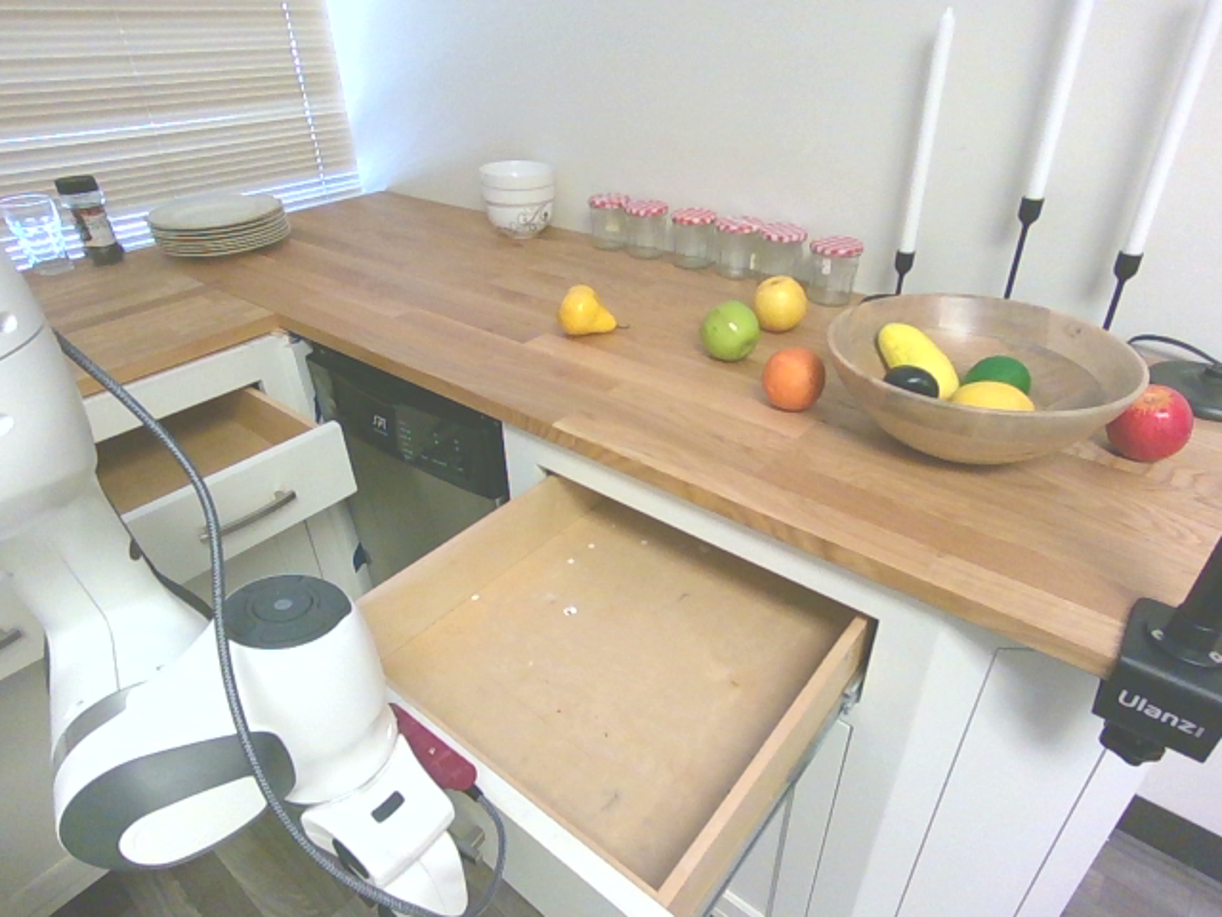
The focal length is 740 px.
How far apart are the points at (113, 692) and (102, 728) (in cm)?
2.5
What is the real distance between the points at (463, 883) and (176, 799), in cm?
21.0
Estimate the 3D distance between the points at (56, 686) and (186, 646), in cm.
6.9
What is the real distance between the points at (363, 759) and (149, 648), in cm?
14.7
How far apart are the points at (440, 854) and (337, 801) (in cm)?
7.7
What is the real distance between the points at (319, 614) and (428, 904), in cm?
21.4
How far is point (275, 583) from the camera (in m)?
0.443
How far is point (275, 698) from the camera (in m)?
0.409
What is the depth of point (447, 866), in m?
0.487
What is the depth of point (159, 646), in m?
0.455
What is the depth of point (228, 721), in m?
0.397
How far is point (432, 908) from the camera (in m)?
0.482
